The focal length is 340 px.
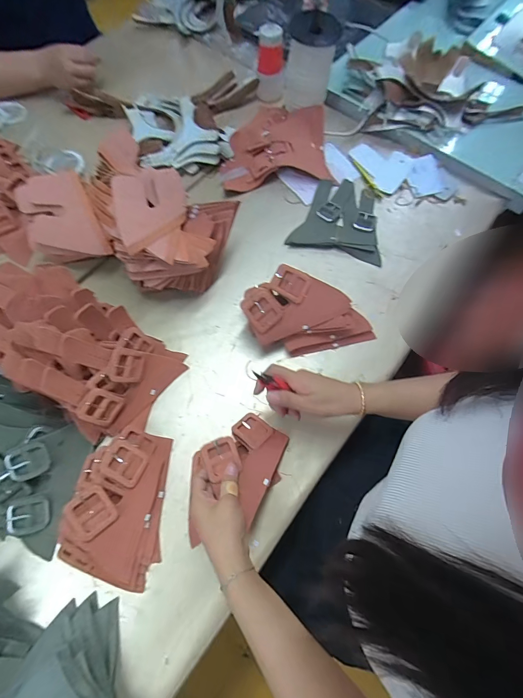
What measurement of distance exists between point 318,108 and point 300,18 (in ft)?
0.512

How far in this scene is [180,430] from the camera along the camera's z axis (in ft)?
1.711

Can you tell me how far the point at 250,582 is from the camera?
0.365 m

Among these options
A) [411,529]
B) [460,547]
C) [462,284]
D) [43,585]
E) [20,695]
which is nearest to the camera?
[460,547]

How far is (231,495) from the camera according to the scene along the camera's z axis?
420mm

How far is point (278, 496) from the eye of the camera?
49.0 centimetres

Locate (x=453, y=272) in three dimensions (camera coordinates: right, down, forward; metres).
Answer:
(0.374, -0.148, 0.671)

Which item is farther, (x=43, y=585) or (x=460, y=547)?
(x=43, y=585)

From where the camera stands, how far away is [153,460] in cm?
49.1

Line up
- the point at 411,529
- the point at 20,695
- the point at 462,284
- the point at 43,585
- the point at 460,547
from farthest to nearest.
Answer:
1. the point at 462,284
2. the point at 43,585
3. the point at 20,695
4. the point at 411,529
5. the point at 460,547

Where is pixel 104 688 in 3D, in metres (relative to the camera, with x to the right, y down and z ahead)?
(-0.178, 0.384, 0.390)

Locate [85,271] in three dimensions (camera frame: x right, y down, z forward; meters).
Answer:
(-0.327, -0.143, 0.640)

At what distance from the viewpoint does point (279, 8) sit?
2.970 ft

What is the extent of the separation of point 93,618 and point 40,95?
3.249 ft

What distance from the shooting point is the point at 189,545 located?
0.466 metres

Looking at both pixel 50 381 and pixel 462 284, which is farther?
pixel 462 284

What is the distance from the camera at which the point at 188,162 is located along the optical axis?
0.687 metres

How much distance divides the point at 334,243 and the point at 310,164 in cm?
18.5

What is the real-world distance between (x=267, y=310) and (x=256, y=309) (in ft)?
0.062

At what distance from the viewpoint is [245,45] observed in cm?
85.0

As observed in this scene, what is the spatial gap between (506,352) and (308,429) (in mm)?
524

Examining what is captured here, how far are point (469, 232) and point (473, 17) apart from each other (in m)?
0.624

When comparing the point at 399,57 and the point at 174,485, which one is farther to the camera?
the point at 399,57
